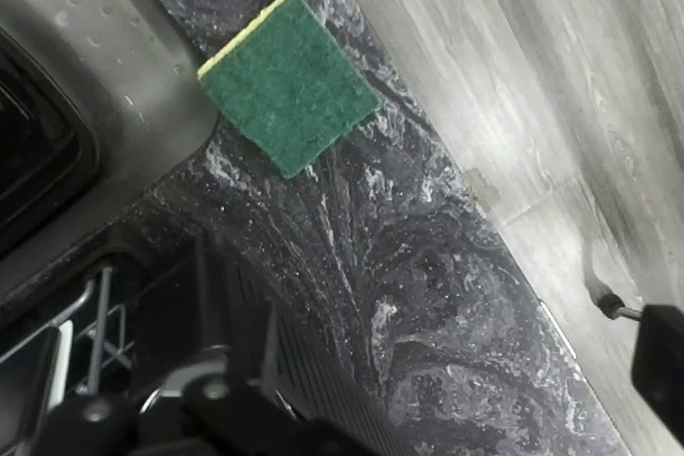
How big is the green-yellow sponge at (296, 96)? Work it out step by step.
True size ≈ 7.8 cm
Edge pixels: (240, 31), (335, 140)
Apparent size = √((335 - 240)² + (140 - 31)²) = 145 px
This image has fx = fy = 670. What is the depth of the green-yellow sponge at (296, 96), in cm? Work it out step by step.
Depth = focal length × true size / apparent size = 670 × 7.8 / 145 = 36.0 cm
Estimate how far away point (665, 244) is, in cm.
170.3
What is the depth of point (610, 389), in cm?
191.9
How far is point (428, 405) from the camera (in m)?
0.516
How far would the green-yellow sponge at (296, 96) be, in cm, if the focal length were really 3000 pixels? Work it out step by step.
Depth = focal length × true size / apparent size = 3000 × 7.8 / 145 = 161.4 cm
